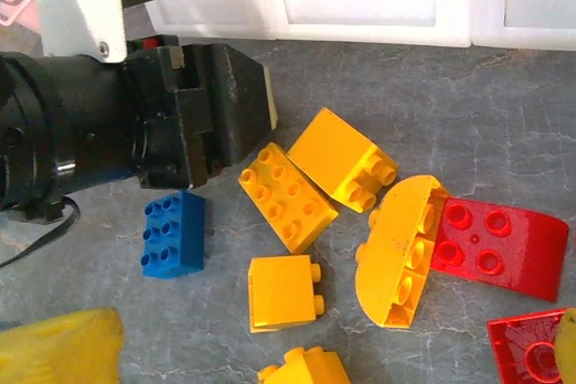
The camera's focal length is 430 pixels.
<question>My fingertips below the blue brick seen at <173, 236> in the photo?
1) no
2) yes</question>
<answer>2</answer>
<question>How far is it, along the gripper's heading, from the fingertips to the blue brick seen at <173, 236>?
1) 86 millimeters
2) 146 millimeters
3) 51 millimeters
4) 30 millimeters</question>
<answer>2</answer>
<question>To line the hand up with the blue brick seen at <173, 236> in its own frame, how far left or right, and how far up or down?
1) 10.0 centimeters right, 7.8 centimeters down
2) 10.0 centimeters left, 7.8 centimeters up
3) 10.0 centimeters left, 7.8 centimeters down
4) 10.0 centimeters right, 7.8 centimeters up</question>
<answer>3</answer>
